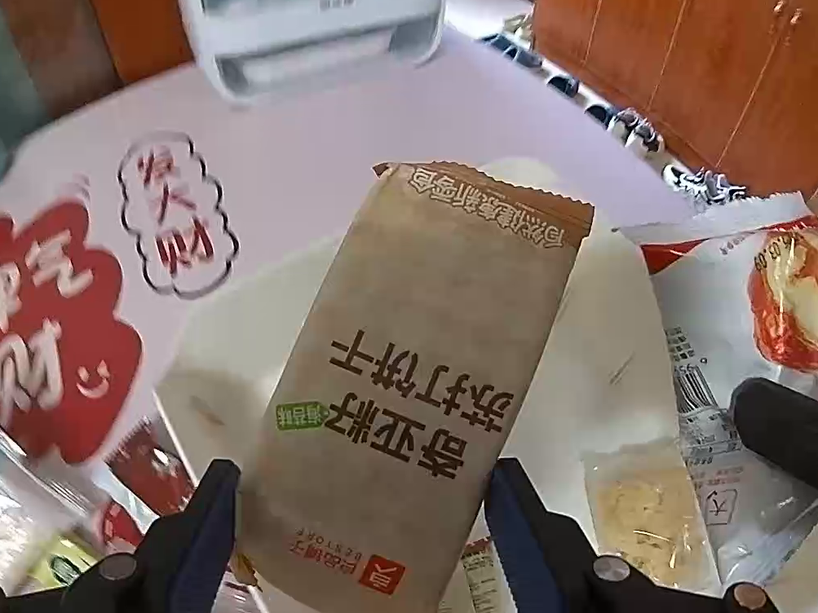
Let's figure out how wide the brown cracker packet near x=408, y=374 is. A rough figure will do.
Roughly 51 mm.
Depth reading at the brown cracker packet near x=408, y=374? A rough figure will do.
109 mm.
